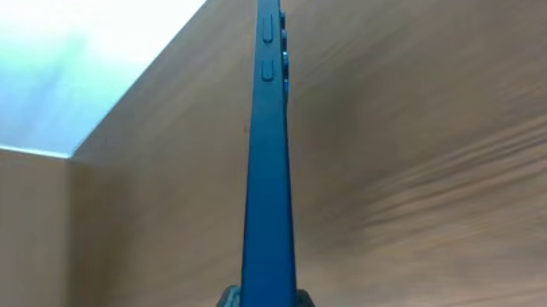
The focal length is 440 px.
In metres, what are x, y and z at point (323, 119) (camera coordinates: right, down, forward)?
(0.050, -0.033, 0.431)

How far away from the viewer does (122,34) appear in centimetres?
70.0

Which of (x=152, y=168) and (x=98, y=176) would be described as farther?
(x=98, y=176)

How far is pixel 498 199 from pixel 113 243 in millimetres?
658

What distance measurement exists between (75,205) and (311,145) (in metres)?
0.709

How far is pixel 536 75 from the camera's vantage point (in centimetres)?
28.9

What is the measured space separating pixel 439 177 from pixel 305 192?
0.143m

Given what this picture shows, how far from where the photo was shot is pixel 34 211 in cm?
92.6

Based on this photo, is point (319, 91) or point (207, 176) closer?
point (319, 91)

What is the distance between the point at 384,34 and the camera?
392 millimetres

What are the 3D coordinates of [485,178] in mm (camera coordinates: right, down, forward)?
(149, 18, 304)

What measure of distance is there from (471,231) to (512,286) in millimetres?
43

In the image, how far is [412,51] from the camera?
36.6 cm

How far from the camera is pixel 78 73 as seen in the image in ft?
2.527

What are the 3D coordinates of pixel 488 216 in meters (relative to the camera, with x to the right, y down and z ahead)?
(0.149, 0.043, 0.299)

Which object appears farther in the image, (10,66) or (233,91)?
(10,66)

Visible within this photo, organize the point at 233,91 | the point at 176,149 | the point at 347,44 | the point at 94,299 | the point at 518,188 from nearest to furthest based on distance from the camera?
the point at 518,188 < the point at 347,44 < the point at 233,91 < the point at 176,149 < the point at 94,299

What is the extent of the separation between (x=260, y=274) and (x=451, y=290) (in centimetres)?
27.5

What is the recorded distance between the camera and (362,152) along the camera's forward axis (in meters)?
0.389

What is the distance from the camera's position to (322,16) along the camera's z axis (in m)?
0.457

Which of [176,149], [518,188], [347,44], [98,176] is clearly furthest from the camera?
[98,176]

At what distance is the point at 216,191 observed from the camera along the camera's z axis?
553 mm

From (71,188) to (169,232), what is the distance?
18.87 inches
